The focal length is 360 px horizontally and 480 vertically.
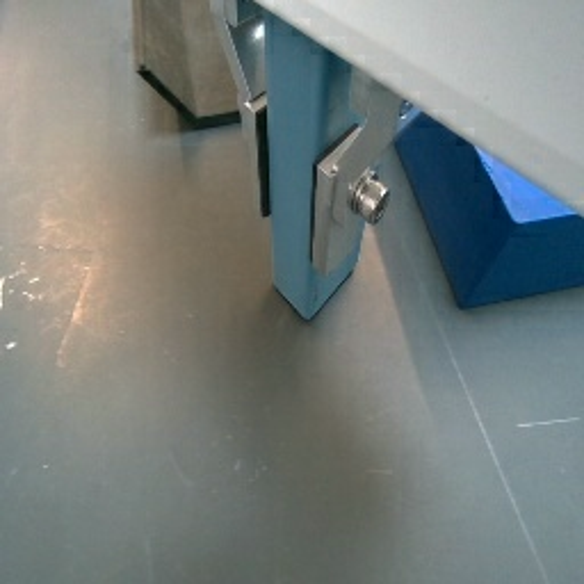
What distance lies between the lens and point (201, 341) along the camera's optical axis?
16.8 centimetres

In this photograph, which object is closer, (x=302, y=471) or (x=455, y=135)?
(x=302, y=471)

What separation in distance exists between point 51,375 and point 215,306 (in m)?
0.076

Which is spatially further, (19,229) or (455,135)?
(19,229)

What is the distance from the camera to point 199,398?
0.156 meters

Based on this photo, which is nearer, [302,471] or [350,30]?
[350,30]

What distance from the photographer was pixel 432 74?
0.216ft

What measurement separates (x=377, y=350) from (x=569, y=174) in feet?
0.386

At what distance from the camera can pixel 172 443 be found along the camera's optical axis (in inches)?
5.82

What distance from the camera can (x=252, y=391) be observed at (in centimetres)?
15.9

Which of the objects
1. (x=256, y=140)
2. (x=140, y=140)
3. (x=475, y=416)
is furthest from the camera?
(x=140, y=140)

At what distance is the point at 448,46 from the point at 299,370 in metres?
0.119

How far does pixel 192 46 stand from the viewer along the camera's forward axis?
25.8 cm

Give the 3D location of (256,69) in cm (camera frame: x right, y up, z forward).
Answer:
(-1.0, 6.0, 12.7)

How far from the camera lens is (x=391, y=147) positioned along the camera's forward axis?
0.231m

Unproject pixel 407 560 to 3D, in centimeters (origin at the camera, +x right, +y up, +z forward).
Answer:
(4.6, -7.6, 13.3)

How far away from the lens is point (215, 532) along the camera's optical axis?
0.135m

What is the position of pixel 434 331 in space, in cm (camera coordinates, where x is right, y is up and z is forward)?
(7.3, -1.5, 17.5)

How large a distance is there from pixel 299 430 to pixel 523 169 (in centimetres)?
11.5

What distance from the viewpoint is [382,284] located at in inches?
7.30

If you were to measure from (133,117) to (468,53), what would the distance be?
0.735ft

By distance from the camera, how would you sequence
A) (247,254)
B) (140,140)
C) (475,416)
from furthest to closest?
(140,140)
(247,254)
(475,416)
